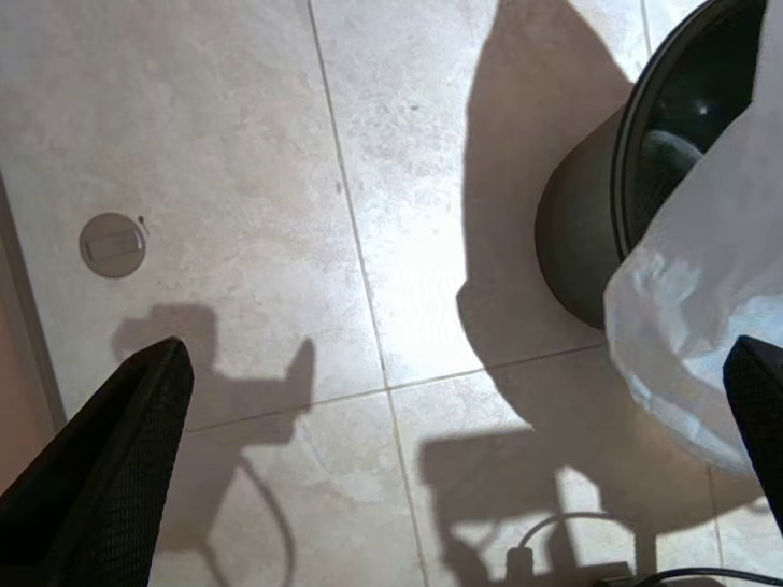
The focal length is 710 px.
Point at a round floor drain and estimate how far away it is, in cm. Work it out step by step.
Position in the image: (112, 244)
Opposite edges: (79, 245), (146, 245)
Size in pixels = 146 - 79 = 67 px
Actual size ≈ 6.1 cm
Distance from the camera = focal length · actual size / size in pixels = 710 · 6.1 / 67 = 64.6 cm
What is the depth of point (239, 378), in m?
0.672
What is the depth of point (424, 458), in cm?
69.5
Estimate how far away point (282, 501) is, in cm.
69.0
